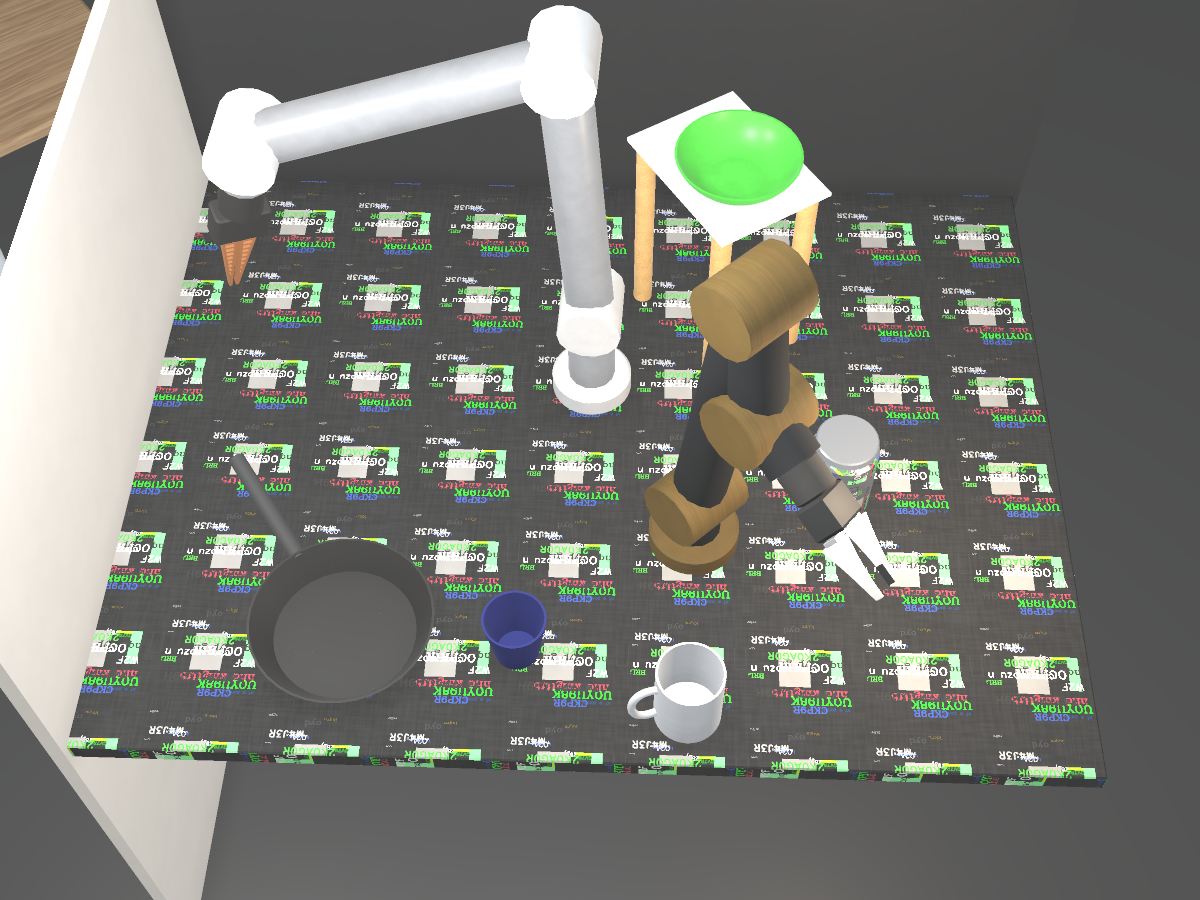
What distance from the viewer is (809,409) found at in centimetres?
173.8

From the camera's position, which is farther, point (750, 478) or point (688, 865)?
point (688, 865)

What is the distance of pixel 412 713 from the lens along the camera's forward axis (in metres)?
1.947

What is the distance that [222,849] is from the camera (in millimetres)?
2600

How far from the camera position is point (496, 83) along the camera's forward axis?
5.713 feet

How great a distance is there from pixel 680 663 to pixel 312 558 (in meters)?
0.511

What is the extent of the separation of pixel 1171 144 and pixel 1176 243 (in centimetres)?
31.2

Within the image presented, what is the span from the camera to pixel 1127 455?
3.054 meters

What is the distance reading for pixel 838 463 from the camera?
6.552ft

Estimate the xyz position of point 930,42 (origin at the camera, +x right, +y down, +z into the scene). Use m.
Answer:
(0.474, -0.584, 2.212)

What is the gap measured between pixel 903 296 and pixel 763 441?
72.5 cm

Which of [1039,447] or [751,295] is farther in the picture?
[1039,447]

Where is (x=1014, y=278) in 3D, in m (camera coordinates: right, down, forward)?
(0.634, -0.262, 2.359)

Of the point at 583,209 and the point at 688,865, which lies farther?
the point at 688,865

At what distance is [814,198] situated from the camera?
6.642 ft

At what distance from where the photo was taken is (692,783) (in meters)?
2.663

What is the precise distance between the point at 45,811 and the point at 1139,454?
214.8 cm
